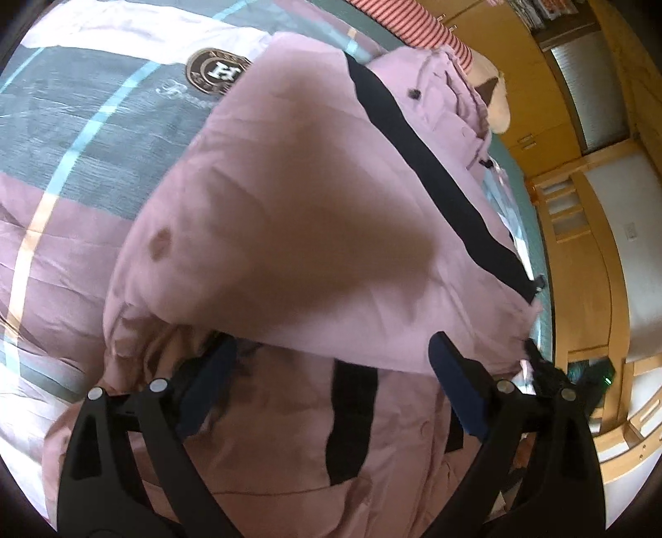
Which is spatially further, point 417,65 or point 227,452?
point 417,65

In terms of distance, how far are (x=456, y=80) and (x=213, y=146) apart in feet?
1.853

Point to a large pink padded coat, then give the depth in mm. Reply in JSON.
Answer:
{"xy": [290, 232], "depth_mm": 112}

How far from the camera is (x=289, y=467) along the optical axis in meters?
0.105

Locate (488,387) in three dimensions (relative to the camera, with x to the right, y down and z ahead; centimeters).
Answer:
(5.4, 4.2, 6.8)

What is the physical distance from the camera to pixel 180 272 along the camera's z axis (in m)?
0.091

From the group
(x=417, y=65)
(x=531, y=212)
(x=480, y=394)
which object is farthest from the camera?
(x=531, y=212)

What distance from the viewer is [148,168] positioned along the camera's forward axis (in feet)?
0.424

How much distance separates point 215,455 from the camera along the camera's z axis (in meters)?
0.083

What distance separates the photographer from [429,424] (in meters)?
0.195

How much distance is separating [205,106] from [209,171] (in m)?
0.113

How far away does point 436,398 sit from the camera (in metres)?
0.210

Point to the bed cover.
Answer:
(82, 124)

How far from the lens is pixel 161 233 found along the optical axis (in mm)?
93

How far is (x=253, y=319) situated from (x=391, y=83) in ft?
1.032

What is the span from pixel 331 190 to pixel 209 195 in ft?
0.190

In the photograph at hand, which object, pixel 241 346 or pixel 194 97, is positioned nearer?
pixel 241 346

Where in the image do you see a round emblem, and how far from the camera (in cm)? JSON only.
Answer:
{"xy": [217, 73], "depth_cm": 17.2}

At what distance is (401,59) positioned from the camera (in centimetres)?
26.5

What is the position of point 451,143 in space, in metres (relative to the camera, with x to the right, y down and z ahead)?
(0.167, -0.167, 0.297)
